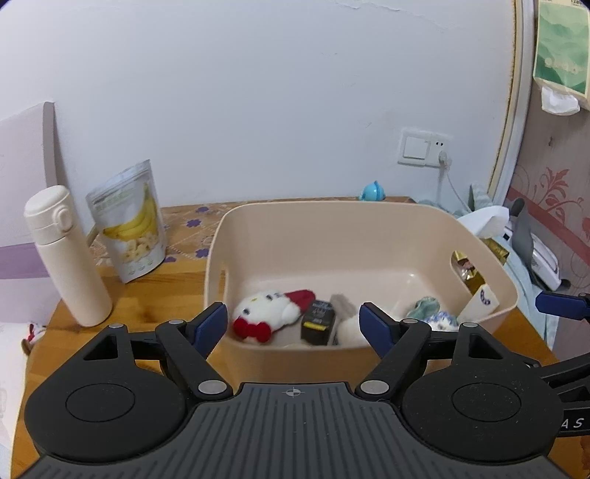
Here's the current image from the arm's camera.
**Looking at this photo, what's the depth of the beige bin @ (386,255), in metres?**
0.383 m

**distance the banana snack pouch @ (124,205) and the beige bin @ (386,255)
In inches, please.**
14.9 in

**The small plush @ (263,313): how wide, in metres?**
0.045 m

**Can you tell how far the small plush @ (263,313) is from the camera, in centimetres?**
27.6 cm

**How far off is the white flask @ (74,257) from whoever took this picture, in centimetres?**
23.6 cm

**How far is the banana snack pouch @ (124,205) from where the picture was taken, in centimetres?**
32.7 cm

